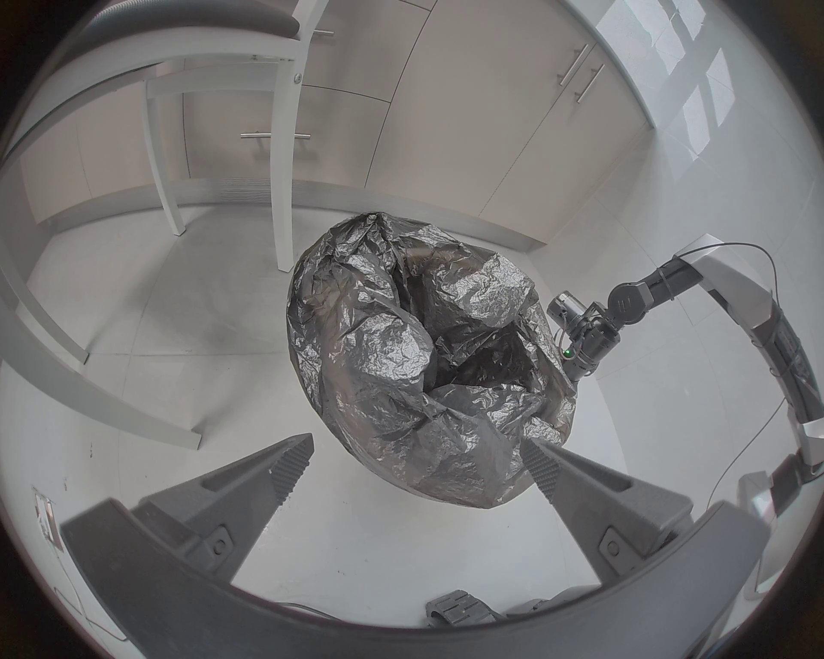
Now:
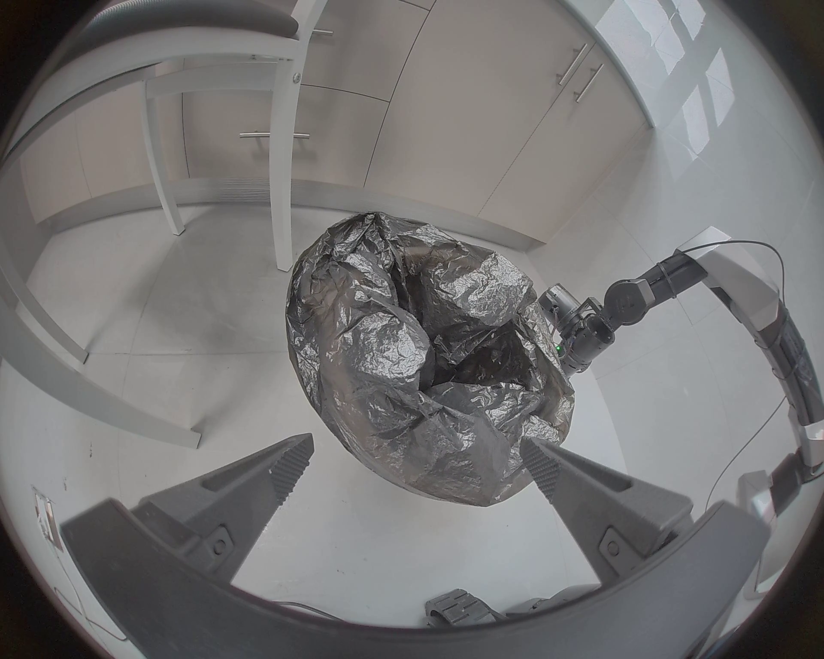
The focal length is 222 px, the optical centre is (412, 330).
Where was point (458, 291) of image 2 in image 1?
[460, 293]
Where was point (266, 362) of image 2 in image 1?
[267, 363]
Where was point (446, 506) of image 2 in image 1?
[447, 508]
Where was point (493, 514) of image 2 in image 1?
[495, 515]
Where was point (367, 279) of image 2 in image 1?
[369, 281]
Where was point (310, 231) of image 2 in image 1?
[312, 231]
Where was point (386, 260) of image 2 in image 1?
[387, 262]
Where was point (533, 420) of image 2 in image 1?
[535, 421]
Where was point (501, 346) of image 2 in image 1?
[503, 347]
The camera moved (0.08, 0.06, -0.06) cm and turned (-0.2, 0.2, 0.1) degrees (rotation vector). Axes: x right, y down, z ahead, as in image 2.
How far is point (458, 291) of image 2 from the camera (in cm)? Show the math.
In image 1: (460, 293)
Lens distortion: small
Corrected for the turn = (460, 293) rotated by (0.2, -0.2, -0.1) degrees = (459, 292)
Parallax in x = 459 − 458 = 1 px, too small to triangulate
Estimated depth ≈ 20.2 cm
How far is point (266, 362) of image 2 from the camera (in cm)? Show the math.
In image 1: (267, 363)
Lens distortion: too large to triangulate
Estimated depth ≈ 33.1 cm
